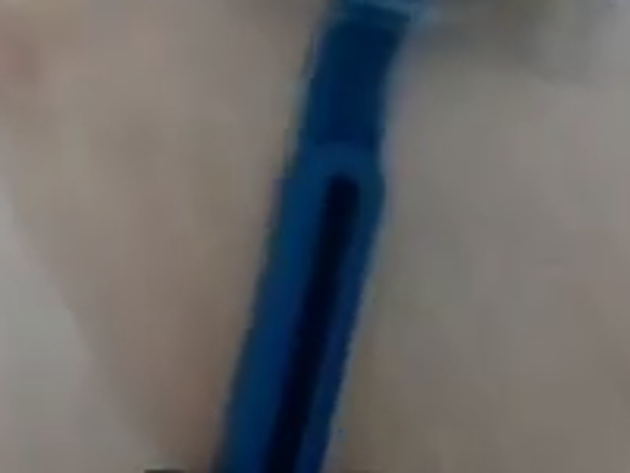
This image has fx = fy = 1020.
[request] What's the spatial distance between the surface at column 217, row 23 and the surface at column 173, row 202 in centimetres?
[reply] around 1.9 cm
[request] Could you estimate how far the surface at column 584, row 57 is from the camera in centimetres?
[reply] around 11.3 cm
[request] What's the depth of the surface at column 600, row 158 in this frame in centimetres?
[reply] around 11.3 cm
[request] i need the depth for the surface at column 173, row 202
Report lengths in centimetres.
[reply] around 10.8 cm
[request] Give me the range from the camera to the surface at column 474, row 76. Report lengths in centimetres.
[reply] around 11.2 cm
[request] If I'm looking through this camera, how far away is the surface at column 581, row 167 in centimetres?
[reply] around 11.2 cm
[request] How far apart are the surface at column 600, row 158 and the surface at column 474, row 76 in real space, point to point in centimetres?
[reply] around 1.6 cm
